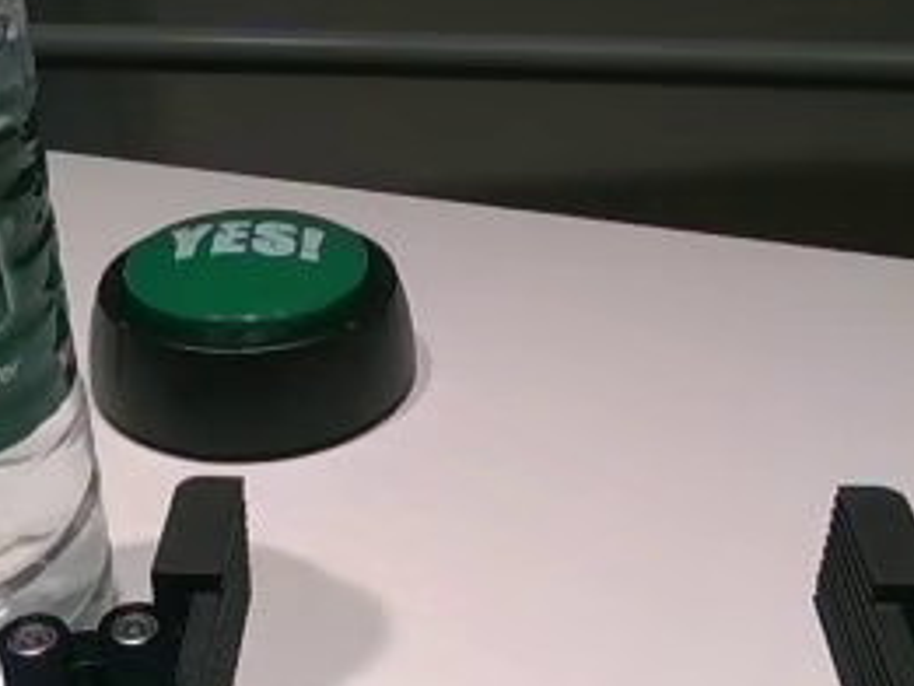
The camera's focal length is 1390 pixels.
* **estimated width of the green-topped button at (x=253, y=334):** 8.3 centimetres
